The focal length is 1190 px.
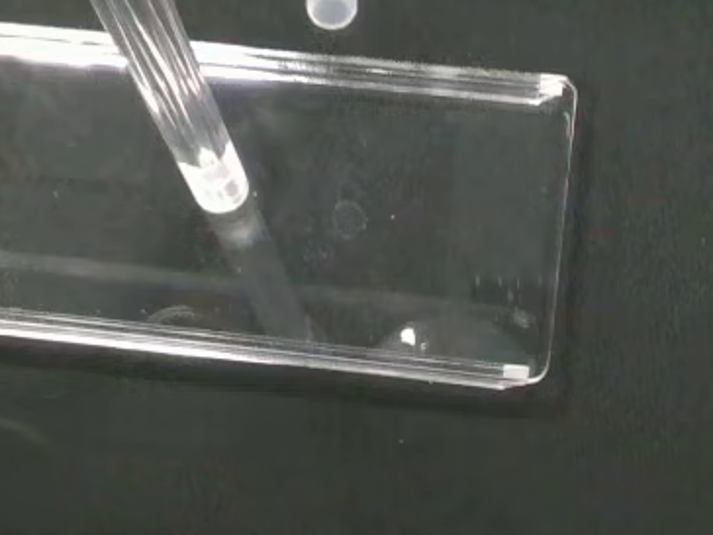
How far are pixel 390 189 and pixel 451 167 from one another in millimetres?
19

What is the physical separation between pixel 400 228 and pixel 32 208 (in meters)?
0.107

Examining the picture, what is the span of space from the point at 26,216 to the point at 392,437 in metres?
0.126

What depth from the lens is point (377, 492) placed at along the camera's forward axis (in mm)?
316

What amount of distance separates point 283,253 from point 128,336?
0.049 metres

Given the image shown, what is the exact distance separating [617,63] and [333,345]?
0.122 m

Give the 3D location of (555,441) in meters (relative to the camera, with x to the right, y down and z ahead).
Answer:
(0.053, 0.047, 0.317)

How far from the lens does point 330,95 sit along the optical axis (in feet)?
1.191

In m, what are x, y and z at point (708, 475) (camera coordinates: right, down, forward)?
(0.093, 0.055, 0.310)

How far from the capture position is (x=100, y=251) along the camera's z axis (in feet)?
1.148

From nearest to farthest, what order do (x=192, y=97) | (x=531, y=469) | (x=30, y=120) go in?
1. (x=192, y=97)
2. (x=531, y=469)
3. (x=30, y=120)

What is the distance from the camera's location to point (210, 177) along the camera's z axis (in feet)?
1.078

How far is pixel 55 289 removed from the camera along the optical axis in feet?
1.138

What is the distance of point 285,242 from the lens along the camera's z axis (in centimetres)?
34.6

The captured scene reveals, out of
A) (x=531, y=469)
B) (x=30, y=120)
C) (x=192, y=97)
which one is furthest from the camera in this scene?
(x=30, y=120)

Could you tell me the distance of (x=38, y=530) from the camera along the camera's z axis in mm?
322

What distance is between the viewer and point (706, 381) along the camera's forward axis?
320 millimetres

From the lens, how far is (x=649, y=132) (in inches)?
13.78

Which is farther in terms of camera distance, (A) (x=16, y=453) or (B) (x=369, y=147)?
(B) (x=369, y=147)

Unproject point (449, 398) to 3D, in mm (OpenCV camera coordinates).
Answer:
(25, 36, 325)

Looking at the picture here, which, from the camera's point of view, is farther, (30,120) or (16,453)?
(30,120)

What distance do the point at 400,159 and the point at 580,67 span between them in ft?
0.205
